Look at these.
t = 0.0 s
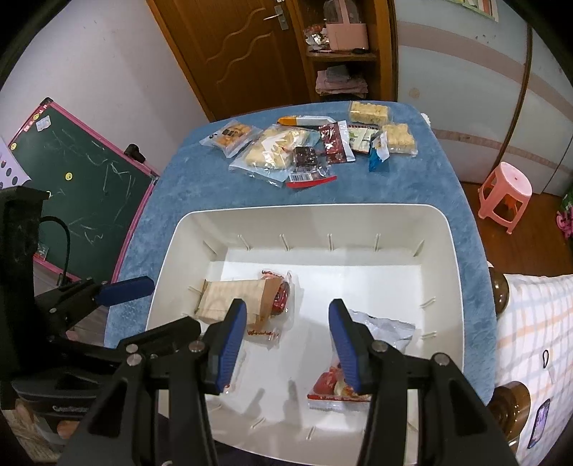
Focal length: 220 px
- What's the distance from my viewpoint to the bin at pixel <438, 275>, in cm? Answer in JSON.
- {"estimate_cm": 18.9}
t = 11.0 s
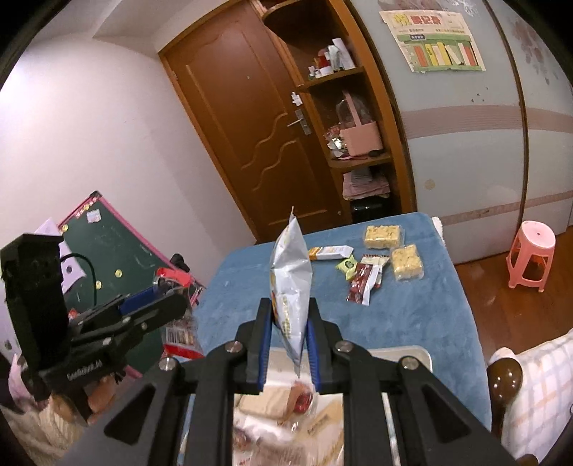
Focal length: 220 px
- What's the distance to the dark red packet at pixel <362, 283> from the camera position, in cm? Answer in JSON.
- {"estimate_cm": 40.5}
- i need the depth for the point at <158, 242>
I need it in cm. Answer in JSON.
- {"estimate_cm": 108.0}
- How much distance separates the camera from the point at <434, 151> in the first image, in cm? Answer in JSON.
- {"estimate_cm": 32.2}
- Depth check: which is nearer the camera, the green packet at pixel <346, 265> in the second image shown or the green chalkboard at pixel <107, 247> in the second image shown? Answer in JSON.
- {"estimate": "green packet"}
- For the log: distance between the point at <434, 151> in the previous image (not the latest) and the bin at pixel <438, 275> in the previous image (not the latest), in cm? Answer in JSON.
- {"estimate_cm": 27.9}
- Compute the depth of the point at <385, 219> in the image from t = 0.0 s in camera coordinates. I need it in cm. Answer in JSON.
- {"estimate_cm": 21.5}
